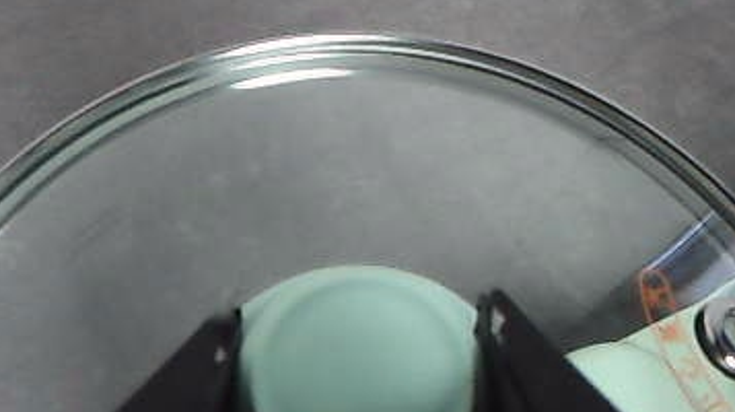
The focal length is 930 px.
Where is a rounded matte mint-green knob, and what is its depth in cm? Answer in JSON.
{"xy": [357, 353], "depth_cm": 10.4}
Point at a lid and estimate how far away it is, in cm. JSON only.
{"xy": [431, 176], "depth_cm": 17.1}
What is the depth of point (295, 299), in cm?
10.8
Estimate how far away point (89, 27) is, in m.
0.496
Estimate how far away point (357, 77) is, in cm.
17.3
